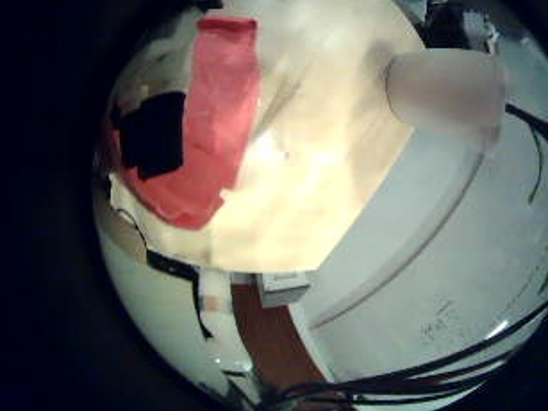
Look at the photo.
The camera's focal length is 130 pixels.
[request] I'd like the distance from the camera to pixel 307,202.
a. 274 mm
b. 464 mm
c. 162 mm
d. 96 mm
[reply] a.
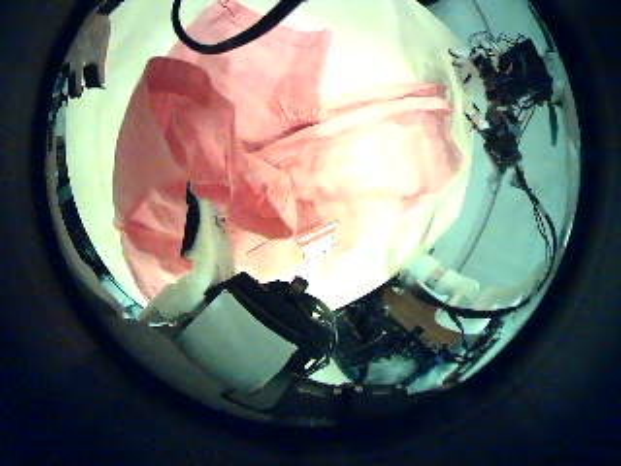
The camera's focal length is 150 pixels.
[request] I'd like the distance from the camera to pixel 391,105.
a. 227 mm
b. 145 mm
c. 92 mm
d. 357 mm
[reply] b.
